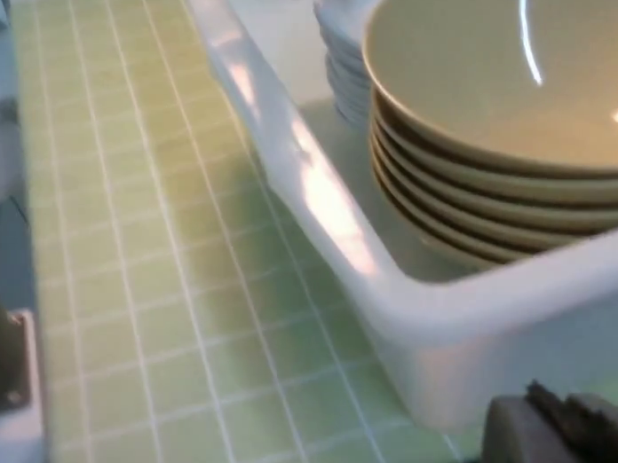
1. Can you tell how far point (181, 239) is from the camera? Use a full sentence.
In camera coordinates, point (181, 239) has a depth of 58.9 cm.
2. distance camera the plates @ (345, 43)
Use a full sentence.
From the viewpoint of this photo, the plates @ (345, 43) is 59.9 cm away.
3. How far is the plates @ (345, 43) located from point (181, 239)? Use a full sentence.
The plates @ (345, 43) and point (181, 239) sit about 18.9 cm from each other.
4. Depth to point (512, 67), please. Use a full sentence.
From where the picture was taken, point (512, 67) is about 52.2 cm away.
